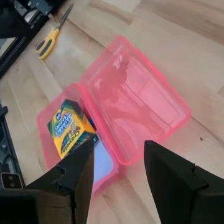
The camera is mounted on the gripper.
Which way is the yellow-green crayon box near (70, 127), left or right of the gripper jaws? Left
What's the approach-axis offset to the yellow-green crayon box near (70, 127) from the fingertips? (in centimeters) Roughly 23.6 cm
